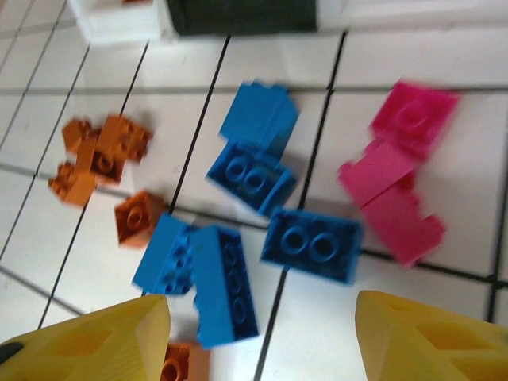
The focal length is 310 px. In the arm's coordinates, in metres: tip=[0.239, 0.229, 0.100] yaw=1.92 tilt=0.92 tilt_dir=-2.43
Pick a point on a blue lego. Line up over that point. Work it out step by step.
Blue lego: at (320, 245)
Going straight down, the gripper lands at: (331, 312)
Gap right in the picture ≈ 0.002 m
Gap up in the picture ≈ 0.032 m
Picture right, in the arm's axes = (cos(yaw), sin(yaw)) = (cos(1.92), sin(1.92)) = (-0.342, 0.940)
Picture up, in the arm's axes = (-sin(yaw), cos(yaw)) = (-0.940, -0.342)
Move = gap right × picture right + gap up × picture up = 0.002 × (-0.342, 0.940) + 0.032 × (-0.940, -0.342) = (-0.031, -0.009) m
Target = tip + move = (0.239, 0.229) + (-0.031, -0.009) = (0.208, 0.220) m
Distance to move = √((-0.031)² + (-0.009)²) = 0.032 m
Lined up already (within 0.02 m)? 0.032 ≥ 0.02, so no
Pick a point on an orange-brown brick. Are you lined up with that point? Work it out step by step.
Orange-brown brick: at (138, 214)
Going straight down, the gripper lands at: (331, 312)
Gap right in the picture ≈ -0.126 m
Gap up in the picture ≈ 0.067 m
Picture right, in the arm's axes = (cos(yaw), sin(yaw)) = (cos(1.92), sin(1.92)) = (-0.342, 0.940)
Picture up, in the arm's axes = (-sin(yaw), cos(yaw)) = (-0.940, -0.342)
Move = gap right × picture right + gap up × picture up = -0.126 × (-0.342, 0.940) + 0.067 × (-0.940, -0.342) = (-0.020, -0.141) m
Target = tip + move = (0.239, 0.229) + (-0.020, -0.141) = (0.219, 0.088) m
Distance to move = √((-0.020)² + (-0.141)²) = 0.142 m
Lined up (within 0.02 m)? 0.142 ≥ 0.02, so no
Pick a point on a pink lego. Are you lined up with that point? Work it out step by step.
Pink lego: at (411, 118)
Going straight down, the gripper lands at: (331, 312)
Gap right in the picture ≈ 0.057 m
Gap up in the picture ≈ 0.091 m
Picture right, in the arm's axes = (cos(yaw), sin(yaw)) = (cos(1.92), sin(1.92)) = (-0.342, 0.940)
Picture up, in the arm's axes = (-sin(yaw), cos(yaw)) = (-0.940, -0.342)
Move = gap right × picture right + gap up × picture up = 0.057 × (-0.342, 0.940) + 0.091 × (-0.940, -0.342) = (-0.105, 0.022) m
Target = tip + move = (0.239, 0.229) + (-0.105, 0.022) = (0.134, 0.251) m
Distance to move = √((-0.105)² + 0.022²) = 0.107 m
Lined up (within 0.02 m)? 0.107 ≥ 0.02, so no
